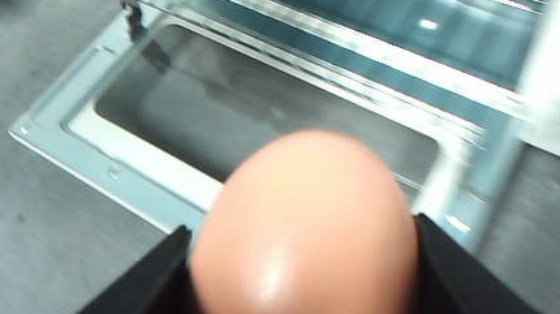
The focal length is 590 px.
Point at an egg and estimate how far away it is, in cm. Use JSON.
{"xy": [304, 262], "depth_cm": 9.0}
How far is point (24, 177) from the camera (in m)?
0.412
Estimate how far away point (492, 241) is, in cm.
35.2
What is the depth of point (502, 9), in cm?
41.4
